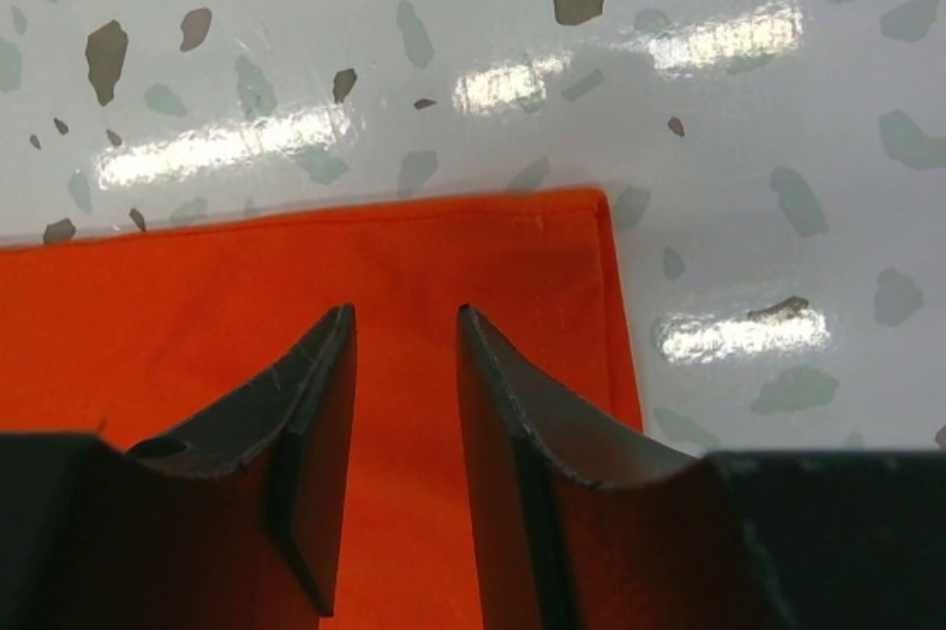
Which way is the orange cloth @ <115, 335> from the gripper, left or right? Hmm, left.
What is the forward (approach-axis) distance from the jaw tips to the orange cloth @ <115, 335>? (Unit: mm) Around 35 millimetres to go.
